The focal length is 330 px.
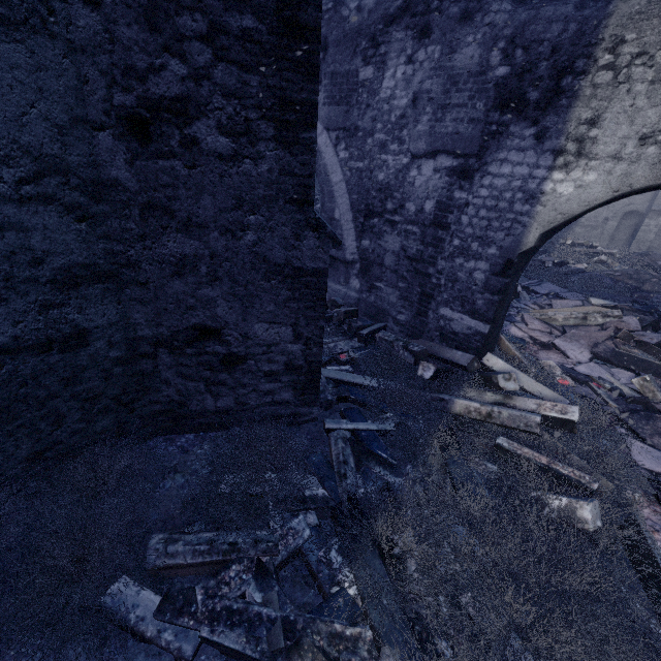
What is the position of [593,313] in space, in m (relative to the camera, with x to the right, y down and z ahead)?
(5.33, -0.35, 6.70)

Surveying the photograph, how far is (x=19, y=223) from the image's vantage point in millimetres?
2076

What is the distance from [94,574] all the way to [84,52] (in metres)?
3.32

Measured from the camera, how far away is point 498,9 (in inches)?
134

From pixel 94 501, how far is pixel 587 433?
5.11m

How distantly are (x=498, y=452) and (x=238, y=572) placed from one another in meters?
2.62

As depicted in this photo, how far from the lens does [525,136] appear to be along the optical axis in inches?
139

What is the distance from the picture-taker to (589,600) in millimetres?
2238

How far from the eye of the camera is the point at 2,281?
2121 mm

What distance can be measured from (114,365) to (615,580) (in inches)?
168

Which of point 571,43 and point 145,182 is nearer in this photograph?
point 145,182

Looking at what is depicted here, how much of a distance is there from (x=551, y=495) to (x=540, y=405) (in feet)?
3.54

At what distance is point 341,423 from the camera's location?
12.2ft

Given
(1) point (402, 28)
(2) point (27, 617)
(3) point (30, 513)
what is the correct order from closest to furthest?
(2) point (27, 617) → (3) point (30, 513) → (1) point (402, 28)

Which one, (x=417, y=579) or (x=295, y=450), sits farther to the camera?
(x=295, y=450)

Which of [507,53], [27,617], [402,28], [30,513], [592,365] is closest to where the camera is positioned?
[27,617]

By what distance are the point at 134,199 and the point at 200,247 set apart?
54cm

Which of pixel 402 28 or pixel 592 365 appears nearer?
pixel 402 28

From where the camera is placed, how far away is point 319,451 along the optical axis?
3395 mm

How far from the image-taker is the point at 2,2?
1710mm

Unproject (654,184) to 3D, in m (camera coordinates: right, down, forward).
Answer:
(2.92, -1.32, 2.98)

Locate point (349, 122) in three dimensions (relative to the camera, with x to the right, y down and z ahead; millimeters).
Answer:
(282, -3067, 4871)

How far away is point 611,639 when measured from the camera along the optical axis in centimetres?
210
